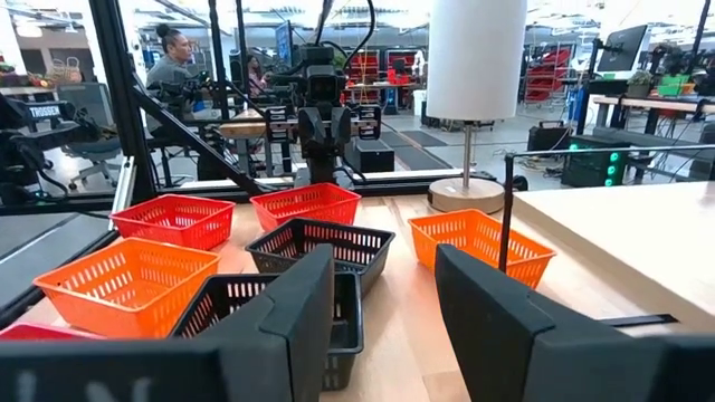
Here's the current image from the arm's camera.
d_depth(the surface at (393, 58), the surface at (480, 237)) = 3625 mm
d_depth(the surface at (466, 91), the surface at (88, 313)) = 236 mm
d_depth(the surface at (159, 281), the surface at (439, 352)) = 127 mm
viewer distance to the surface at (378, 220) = 648 mm
